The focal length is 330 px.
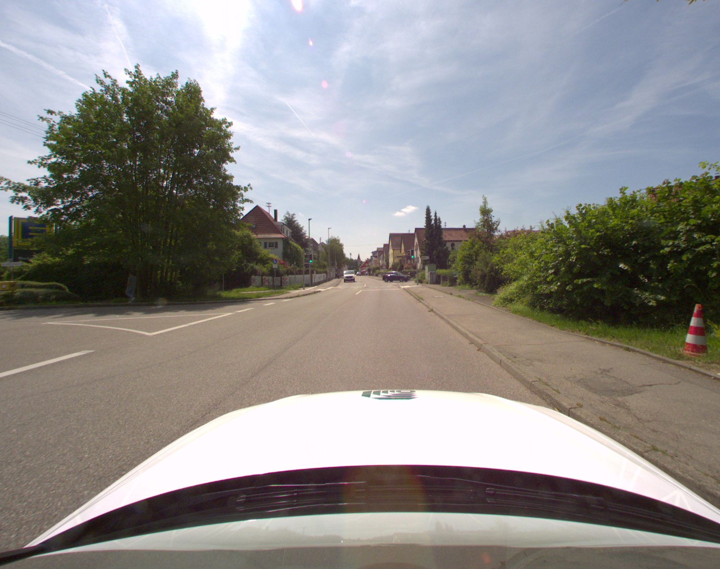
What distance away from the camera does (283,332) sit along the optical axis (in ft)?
28.6

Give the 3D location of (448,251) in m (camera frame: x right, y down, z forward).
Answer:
(19.06, -7.00, 68.88)

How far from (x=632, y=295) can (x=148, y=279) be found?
26788mm

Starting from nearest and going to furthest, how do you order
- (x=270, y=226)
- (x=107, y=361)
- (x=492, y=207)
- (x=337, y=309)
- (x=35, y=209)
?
(x=107, y=361) → (x=337, y=309) → (x=35, y=209) → (x=492, y=207) → (x=270, y=226)

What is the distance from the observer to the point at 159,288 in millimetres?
22753

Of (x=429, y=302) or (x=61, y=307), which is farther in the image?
(x=61, y=307)

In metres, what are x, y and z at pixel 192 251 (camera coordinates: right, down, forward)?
(-9.85, -2.00, 20.34)

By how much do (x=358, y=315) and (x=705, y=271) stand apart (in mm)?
8867

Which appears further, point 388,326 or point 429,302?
point 429,302

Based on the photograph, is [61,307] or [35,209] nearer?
[61,307]

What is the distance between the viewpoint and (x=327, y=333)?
8.19m

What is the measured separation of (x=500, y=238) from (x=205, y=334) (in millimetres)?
18464

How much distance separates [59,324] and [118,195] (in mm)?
14484

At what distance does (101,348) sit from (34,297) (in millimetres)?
16938

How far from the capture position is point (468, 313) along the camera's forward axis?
10067mm

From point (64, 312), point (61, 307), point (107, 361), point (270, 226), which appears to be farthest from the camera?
point (270, 226)

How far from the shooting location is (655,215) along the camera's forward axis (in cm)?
670

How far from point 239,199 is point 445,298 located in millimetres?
16737

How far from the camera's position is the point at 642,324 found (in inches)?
266

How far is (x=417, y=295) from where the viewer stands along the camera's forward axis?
724 inches

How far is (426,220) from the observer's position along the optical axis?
191 ft

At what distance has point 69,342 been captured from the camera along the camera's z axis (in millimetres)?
8205

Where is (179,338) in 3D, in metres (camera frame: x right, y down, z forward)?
(-4.23, 1.24, 8.27)
